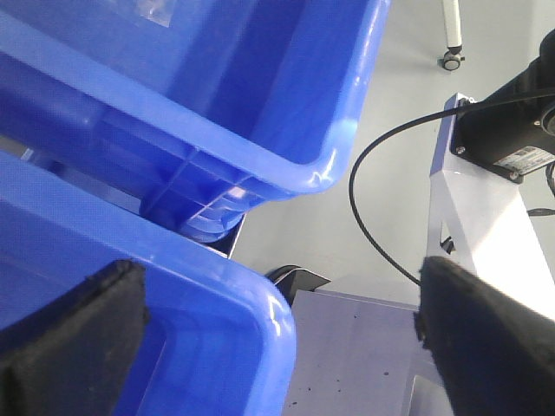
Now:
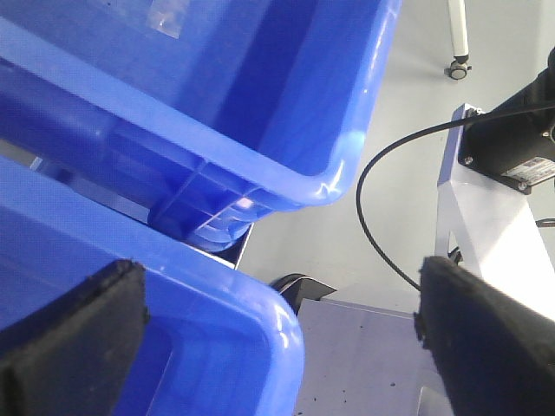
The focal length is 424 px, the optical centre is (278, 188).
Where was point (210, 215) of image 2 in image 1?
[202, 205]
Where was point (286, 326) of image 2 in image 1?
[278, 314]
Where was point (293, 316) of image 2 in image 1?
[286, 305]
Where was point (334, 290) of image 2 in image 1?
[328, 281]
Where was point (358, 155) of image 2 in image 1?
[351, 143]
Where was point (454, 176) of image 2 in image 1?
[447, 165]
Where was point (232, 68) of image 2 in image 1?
[224, 58]
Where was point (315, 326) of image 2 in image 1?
[309, 316]
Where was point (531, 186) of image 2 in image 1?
[522, 176]
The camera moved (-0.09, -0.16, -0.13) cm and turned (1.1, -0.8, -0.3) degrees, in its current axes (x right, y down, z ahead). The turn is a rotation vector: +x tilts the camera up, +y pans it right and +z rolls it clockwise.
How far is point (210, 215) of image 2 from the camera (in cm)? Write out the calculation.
Match in image 1: (202, 205)
Lens distortion: small
Corrected for the turn = (202, 205) rotated by (-1.1, 0.8, 0.3) degrees = (208, 213)
Disparity in x = 208 - 210 = -2 px, too small to triangulate
Depth ≈ 26.8 cm
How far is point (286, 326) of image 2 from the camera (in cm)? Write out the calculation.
Match in image 1: (278, 314)
Lens distortion: small
Corrected for the turn = (278, 314) rotated by (-1.1, 0.8, 0.3) degrees = (283, 323)
Disparity in x = 283 - 286 = -3 px, too small to triangulate
Depth ≈ 17.8 cm
